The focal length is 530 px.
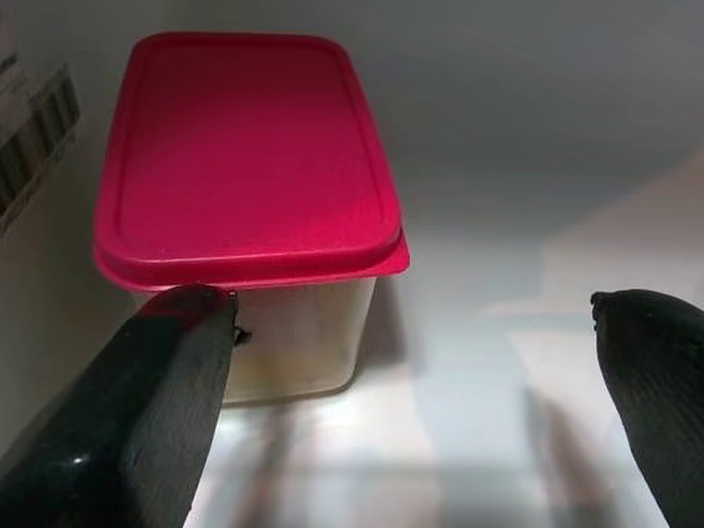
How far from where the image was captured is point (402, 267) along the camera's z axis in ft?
0.351

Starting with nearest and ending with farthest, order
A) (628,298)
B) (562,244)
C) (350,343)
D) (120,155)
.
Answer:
(628,298) < (120,155) < (350,343) < (562,244)

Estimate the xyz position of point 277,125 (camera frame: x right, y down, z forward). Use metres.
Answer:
(-0.017, -0.033, 0.125)

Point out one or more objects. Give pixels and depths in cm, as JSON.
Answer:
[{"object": "small rectangular food container", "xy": [254, 193], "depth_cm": 11.0}]

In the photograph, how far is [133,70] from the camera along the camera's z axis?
5.15 inches

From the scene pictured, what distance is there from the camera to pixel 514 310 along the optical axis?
0.178m

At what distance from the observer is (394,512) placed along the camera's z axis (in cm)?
13.3

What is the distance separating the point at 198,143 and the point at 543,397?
0.392 ft

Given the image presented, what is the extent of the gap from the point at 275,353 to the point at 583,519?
0.300ft

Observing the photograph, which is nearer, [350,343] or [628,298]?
[628,298]

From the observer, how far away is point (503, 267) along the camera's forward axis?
0.191 metres

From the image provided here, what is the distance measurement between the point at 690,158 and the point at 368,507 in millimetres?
222

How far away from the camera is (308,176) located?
11.5 centimetres

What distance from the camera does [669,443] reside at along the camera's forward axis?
75 mm

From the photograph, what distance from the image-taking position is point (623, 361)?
89 millimetres

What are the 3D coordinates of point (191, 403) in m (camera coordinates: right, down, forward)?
(-0.022, 0.020, 0.076)

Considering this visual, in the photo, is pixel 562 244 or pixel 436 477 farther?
pixel 562 244
